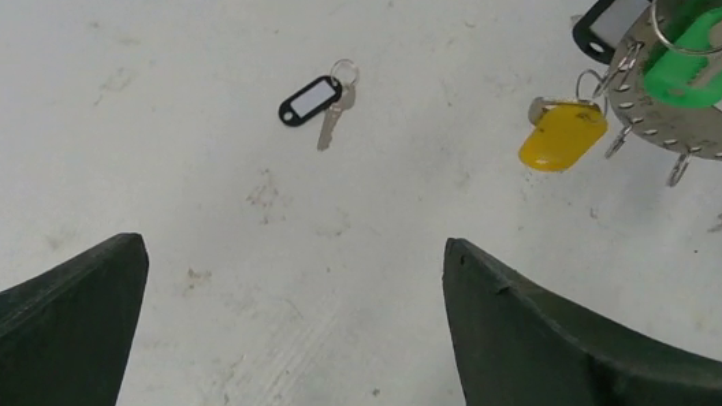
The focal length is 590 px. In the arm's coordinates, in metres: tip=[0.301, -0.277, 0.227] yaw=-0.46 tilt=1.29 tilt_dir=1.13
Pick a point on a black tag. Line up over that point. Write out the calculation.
Black tag: at (309, 101)
Spot straight below the gripper: (332, 355)
Gap right in the image ≈ -0.015 m
Gap up in the image ≈ 0.168 m
Image right, in the arm's axes = (cos(yaw), sin(yaw)) = (cos(-0.46), sin(-0.46)) = (0.896, -0.444)
Image up, in the arm's axes = (-sin(yaw), cos(yaw)) = (0.444, 0.896)
Move = gap right × image right + gap up × image up = -0.015 × (0.896, -0.444) + 0.168 × (0.444, 0.896) = (0.061, 0.157) m
New position = tip + move = (0.301, -0.277) + (0.061, 0.157) = (0.362, -0.120) m
Length of the move = √(0.061² + 0.157²) = 0.168 m
Lined up already (within 0.02 m)? 0.168 ≥ 0.02, so no
